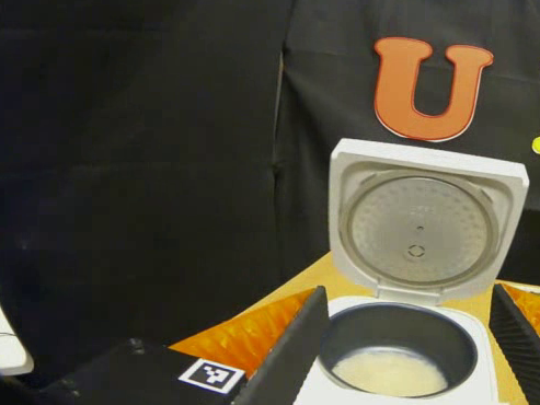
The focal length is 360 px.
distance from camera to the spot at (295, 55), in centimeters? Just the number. 90.4
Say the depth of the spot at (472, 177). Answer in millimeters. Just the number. 319
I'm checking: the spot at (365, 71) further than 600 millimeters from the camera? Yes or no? Yes.
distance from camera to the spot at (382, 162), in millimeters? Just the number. 354
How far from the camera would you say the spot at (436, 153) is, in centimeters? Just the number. 34.2
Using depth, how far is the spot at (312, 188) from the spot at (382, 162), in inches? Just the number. 25.7
